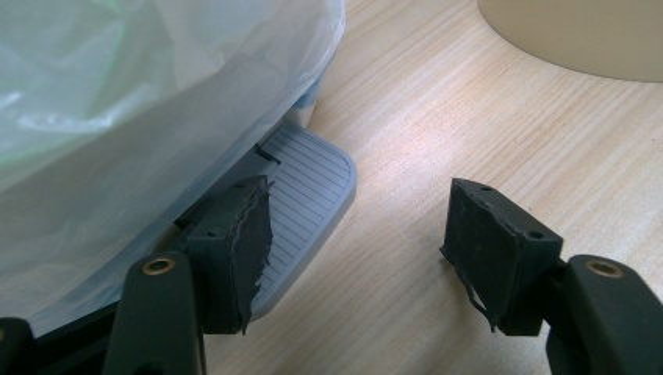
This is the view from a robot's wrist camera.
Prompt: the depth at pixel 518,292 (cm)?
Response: 6.4 cm

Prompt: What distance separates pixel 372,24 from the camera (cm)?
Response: 17.9 cm

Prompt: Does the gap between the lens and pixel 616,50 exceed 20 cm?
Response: No

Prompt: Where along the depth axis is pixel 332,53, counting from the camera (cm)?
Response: 10.6 cm

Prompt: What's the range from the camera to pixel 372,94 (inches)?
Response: 5.9 in

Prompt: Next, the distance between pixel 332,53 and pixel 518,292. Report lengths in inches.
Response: 3.2 in

